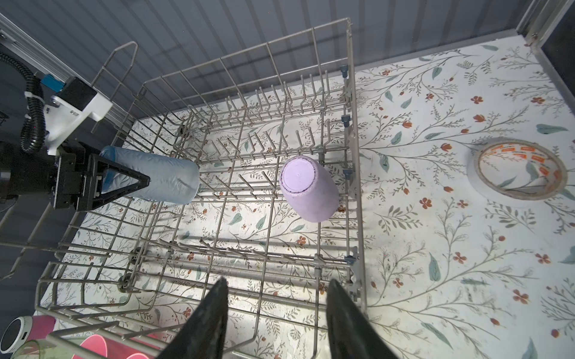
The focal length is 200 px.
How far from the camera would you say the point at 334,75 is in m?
0.52

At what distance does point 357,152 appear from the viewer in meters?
0.22

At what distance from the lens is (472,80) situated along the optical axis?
38.0 cm

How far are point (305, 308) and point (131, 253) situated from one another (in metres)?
0.39

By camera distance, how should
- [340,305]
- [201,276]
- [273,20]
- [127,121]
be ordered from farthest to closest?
1. [127,121]
2. [273,20]
3. [201,276]
4. [340,305]

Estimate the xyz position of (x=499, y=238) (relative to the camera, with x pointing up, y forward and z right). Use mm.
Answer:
(-80, 271, 300)

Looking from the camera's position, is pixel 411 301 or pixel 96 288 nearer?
pixel 411 301

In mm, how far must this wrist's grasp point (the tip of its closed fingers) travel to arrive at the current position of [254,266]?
304

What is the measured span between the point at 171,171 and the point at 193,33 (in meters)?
0.37

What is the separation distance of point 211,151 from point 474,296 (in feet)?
1.86

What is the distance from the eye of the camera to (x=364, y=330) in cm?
6.5

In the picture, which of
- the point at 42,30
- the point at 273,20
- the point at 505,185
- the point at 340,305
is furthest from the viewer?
the point at 42,30

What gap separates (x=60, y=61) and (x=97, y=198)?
0.68 meters

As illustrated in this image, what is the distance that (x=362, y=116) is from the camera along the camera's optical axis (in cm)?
43.2

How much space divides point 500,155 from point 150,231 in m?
0.70

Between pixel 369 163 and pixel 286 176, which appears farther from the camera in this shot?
pixel 369 163

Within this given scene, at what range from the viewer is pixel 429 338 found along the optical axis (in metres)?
0.25

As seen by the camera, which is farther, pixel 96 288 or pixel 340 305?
pixel 96 288

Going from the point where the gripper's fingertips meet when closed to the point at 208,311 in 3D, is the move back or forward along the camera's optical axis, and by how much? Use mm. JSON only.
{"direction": "back", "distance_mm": 24}

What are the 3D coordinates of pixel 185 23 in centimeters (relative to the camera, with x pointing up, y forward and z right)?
(34.5, 49.1, -22.2)

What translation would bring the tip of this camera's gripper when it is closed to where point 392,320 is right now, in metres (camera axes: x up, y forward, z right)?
(-0.135, 0.179, 0.158)

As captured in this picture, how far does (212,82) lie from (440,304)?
70.3 centimetres

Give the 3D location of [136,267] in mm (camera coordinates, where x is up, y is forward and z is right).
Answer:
(-192, 446, -311)

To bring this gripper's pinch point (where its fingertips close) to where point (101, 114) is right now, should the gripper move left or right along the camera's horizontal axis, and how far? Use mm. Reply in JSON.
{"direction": "left", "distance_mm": 229}

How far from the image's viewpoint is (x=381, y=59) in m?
0.51

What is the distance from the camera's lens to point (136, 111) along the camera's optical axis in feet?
2.62

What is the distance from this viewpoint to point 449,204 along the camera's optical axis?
0.31m
